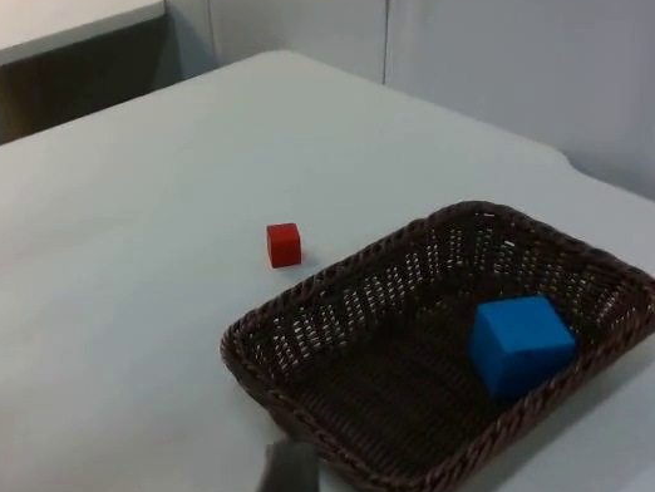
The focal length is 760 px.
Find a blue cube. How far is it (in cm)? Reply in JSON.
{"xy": [521, 343], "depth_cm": 52.8}
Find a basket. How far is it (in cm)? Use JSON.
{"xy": [267, 364], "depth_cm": 56.3}
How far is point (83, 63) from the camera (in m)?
1.701
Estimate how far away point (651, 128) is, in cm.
77.9
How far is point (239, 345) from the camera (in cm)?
53.3
